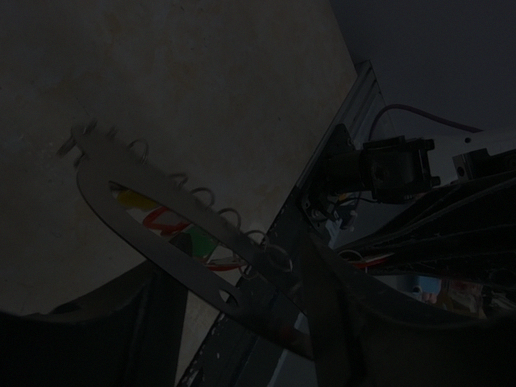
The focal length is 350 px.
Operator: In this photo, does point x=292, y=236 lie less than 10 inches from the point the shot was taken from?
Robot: Nope.
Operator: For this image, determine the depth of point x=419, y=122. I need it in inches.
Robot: It's 29.8 inches away.
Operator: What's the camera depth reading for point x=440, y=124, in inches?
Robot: Maybe 28.9 inches.
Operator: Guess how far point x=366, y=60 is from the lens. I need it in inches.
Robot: 28.2 inches.
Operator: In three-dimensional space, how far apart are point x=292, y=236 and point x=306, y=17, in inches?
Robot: roughly 13.6 inches
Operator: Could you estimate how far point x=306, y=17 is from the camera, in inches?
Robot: I'd say 21.5 inches.
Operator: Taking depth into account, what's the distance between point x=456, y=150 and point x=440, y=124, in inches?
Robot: 13.8 inches or so.
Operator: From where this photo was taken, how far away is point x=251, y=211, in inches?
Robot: Depth: 16.4 inches.
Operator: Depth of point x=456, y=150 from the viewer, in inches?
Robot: Somewhere near 16.8 inches.
